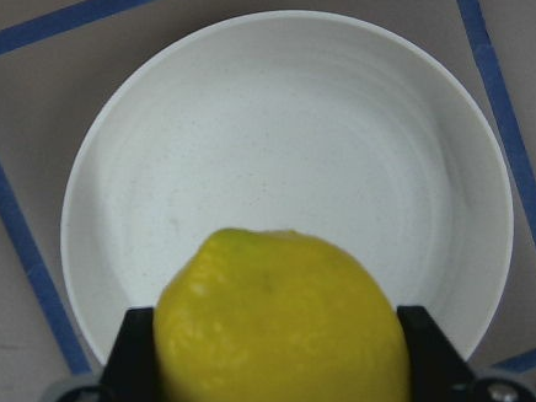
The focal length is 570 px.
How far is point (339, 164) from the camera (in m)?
0.266
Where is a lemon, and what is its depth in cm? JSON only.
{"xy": [277, 331], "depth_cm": 12.6}
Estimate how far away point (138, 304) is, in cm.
26.5
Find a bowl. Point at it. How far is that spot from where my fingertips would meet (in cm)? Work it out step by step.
Where the fingertips would meet: at (274, 333), depth ≈ 16.0 cm
Bowl: at (310, 122), depth ≈ 26.3 cm
Ahead = object depth - fingertip depth = 26.3 - 16.0 = 10.3 cm
Right of the fingertips ≈ 2.4 cm
Down from the fingertips ≈ -6.0 cm
Distance = √(ahead² + right² + down²) = √(10.3² + 2.4² + (-6.0)²) = 12.2 cm
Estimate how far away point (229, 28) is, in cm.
23.5
